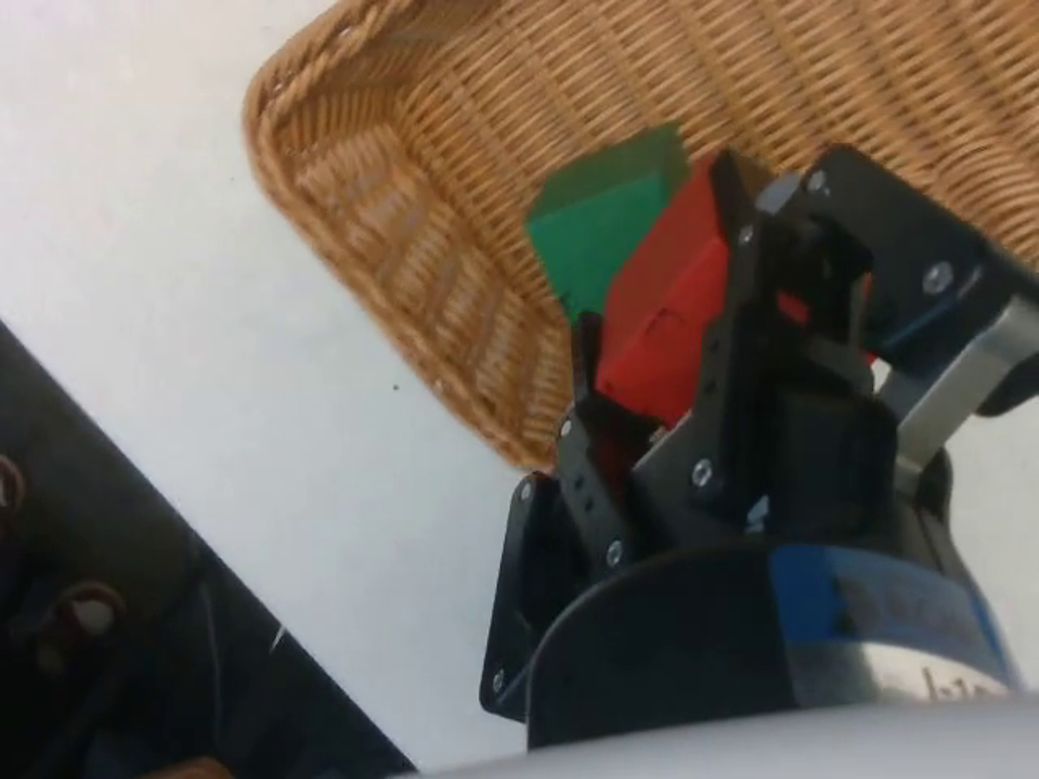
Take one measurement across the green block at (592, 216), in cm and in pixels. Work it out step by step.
Real size ≈ 6.7 cm
Edges: (550, 282), (649, 129)
Size in the image = √((649 - 550)² + (282 - 129)²) = 182 px
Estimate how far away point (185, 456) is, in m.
0.515
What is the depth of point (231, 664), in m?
1.436
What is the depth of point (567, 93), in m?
0.358
